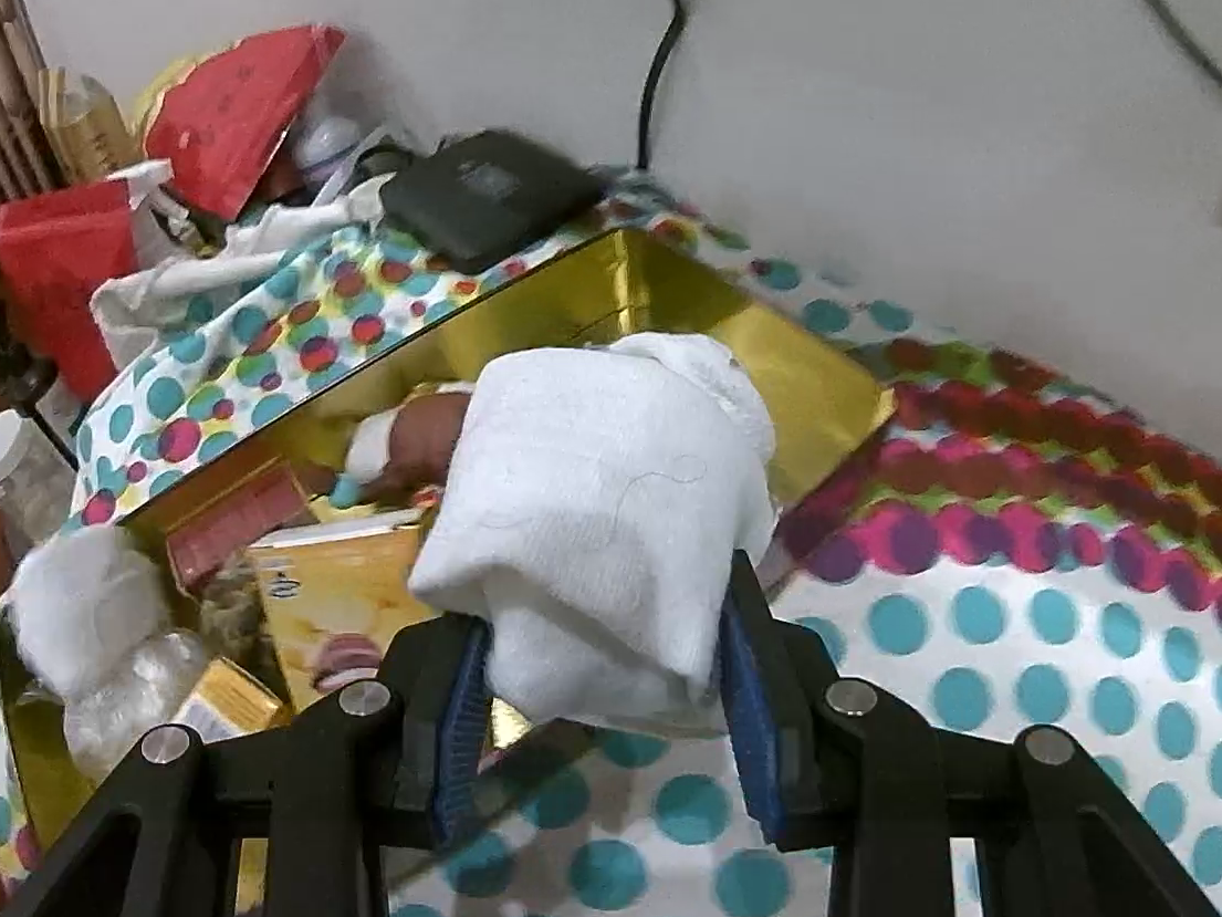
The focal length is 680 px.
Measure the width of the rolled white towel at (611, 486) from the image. Approximately 4.6cm.
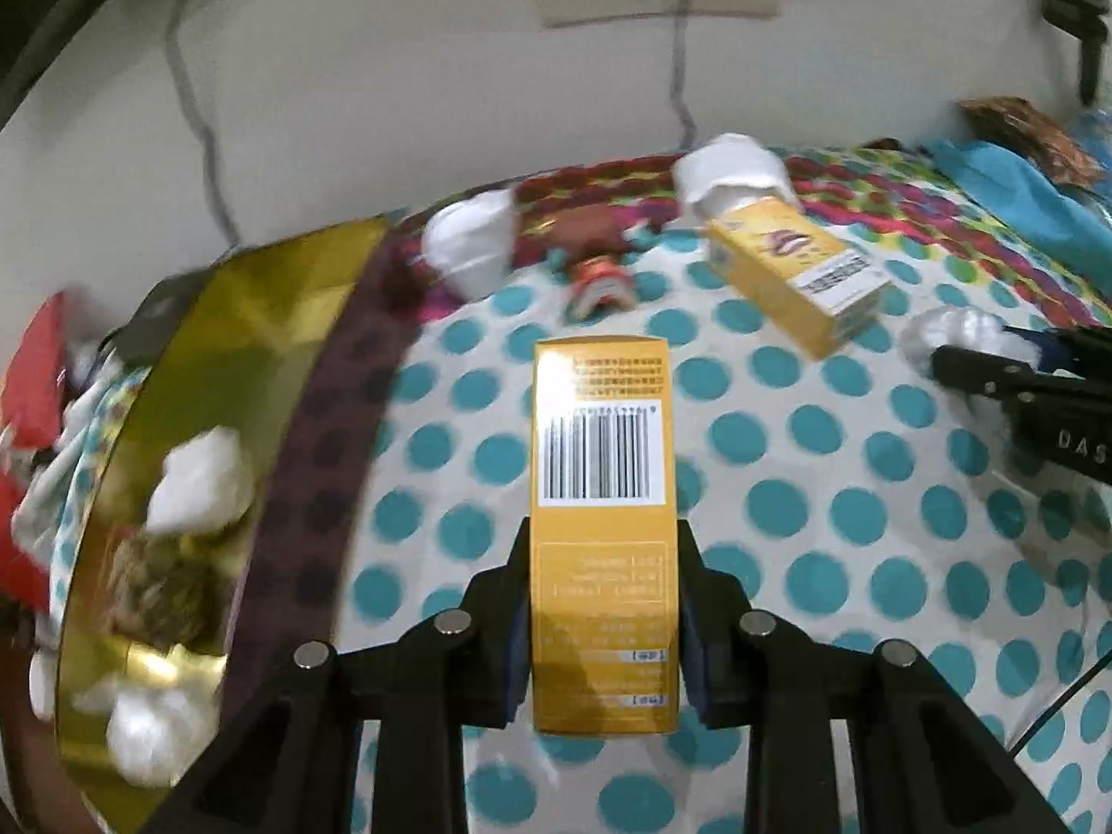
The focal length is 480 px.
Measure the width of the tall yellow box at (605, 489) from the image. Approximately 2.9cm.
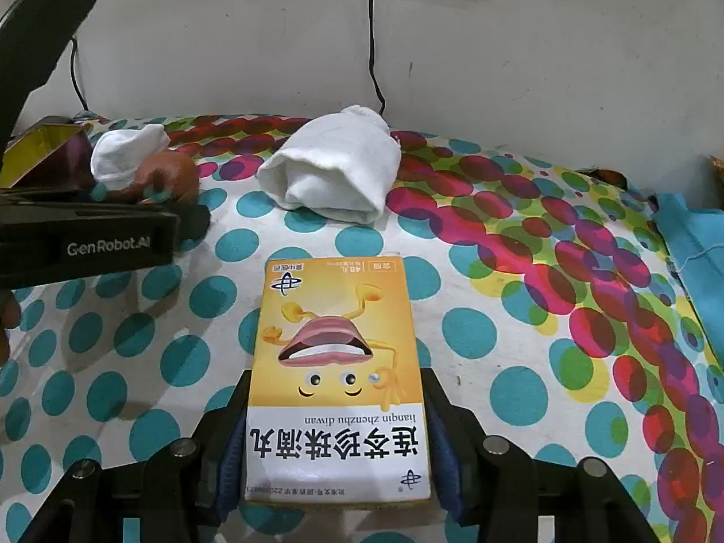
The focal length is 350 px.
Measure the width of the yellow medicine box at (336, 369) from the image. Approximately 4.8cm.
